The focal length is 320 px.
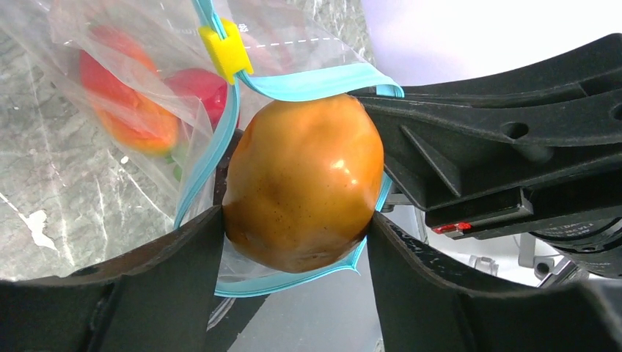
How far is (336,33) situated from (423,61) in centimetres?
19.4

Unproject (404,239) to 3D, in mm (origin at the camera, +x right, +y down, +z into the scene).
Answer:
(31, 20, 103)

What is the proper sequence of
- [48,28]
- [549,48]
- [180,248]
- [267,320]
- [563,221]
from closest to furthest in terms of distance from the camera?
1. [180,248]
2. [563,221]
3. [48,28]
4. [267,320]
5. [549,48]

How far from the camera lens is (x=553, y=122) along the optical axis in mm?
121

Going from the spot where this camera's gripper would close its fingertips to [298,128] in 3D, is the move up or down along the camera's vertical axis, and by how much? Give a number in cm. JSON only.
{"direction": "up", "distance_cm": 3.4}

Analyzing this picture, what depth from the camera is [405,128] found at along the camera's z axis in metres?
0.147

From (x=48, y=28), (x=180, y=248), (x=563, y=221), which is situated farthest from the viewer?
(x=48, y=28)

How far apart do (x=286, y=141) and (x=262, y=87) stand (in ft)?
0.063

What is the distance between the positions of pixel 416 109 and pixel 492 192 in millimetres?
54

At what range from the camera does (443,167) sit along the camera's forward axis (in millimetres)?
155

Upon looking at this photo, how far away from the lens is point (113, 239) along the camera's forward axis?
0.935 ft

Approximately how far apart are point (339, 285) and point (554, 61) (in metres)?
0.519

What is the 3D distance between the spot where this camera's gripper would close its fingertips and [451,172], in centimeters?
8.0

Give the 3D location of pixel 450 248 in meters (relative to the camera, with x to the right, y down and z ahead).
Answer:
(0.422, 0.211, 0.946)

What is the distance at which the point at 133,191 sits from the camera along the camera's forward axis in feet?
0.971

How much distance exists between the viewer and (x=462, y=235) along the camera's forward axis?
16.7cm

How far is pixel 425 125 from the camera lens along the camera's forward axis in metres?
0.144

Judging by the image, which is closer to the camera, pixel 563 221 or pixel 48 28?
pixel 563 221

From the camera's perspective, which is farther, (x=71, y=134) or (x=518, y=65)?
(x=518, y=65)

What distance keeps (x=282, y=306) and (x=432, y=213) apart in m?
0.352

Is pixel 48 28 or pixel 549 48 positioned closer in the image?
pixel 48 28

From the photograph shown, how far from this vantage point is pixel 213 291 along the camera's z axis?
12.0 cm

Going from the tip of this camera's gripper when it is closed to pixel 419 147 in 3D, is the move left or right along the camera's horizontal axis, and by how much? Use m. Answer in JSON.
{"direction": "right", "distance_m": 0.058}

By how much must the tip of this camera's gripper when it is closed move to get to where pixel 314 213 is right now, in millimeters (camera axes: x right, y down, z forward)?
(8, -5, -38)

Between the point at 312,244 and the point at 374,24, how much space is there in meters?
0.611

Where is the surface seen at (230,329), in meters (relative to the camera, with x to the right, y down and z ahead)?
(-0.098, 0.187, 0.388)

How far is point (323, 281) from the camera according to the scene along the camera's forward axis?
21.45 inches
